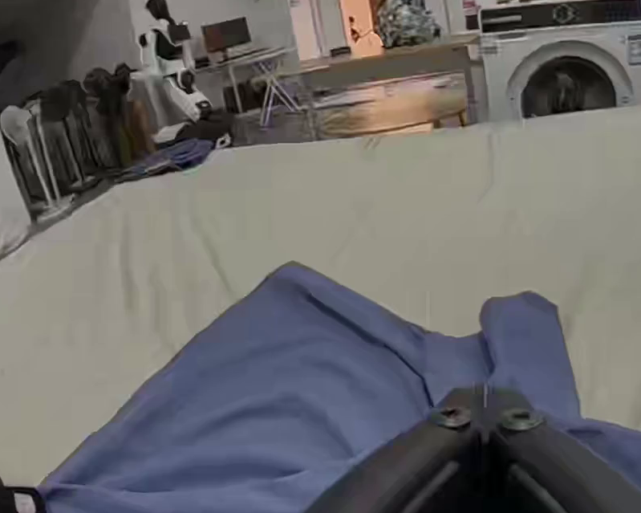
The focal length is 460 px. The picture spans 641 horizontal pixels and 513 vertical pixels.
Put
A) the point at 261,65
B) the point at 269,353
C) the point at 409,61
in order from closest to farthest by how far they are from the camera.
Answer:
the point at 269,353
the point at 409,61
the point at 261,65

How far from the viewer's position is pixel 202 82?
18.605ft

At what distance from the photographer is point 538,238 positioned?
52.3 cm

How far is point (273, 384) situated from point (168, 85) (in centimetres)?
413.5

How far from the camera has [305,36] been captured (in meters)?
6.223

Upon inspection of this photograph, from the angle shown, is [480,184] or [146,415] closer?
[146,415]

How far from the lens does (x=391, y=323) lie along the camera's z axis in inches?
18.72

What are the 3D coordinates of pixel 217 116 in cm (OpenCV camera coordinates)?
(-101.0, -124.7, 415.0)

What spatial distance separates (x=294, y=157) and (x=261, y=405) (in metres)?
0.824

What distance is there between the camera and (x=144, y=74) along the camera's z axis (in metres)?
3.881

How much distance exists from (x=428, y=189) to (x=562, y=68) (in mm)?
997

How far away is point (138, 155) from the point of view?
5.030 meters

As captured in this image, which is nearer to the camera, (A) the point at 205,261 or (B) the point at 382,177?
(A) the point at 205,261

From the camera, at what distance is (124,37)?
15.975 feet

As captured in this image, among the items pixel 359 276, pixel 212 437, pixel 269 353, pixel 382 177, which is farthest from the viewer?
pixel 382 177

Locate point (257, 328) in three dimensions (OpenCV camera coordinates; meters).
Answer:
(-0.076, 0.084, 0.541)

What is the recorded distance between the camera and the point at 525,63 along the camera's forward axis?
4.437 ft

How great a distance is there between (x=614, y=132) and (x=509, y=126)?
26.1cm

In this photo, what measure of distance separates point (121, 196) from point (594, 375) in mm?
1242

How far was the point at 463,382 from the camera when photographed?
0.377m

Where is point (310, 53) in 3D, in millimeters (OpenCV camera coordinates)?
(-284, -2913, 6329)

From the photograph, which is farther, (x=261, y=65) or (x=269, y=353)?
(x=261, y=65)

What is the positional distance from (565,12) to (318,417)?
1455mm
